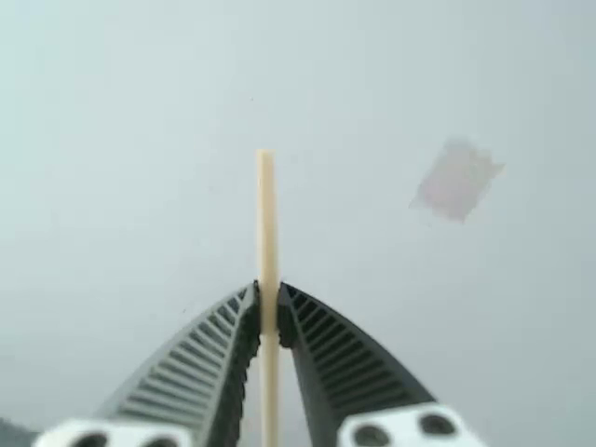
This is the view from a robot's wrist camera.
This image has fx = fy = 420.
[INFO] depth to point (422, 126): 12.8 inches
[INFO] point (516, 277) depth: 15.8 inches
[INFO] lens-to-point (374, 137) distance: 12.7 inches
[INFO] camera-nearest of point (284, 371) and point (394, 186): point (394, 186)
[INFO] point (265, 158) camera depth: 12.4 inches
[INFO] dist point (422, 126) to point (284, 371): 10.1 inches
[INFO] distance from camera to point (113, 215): 12.5 inches
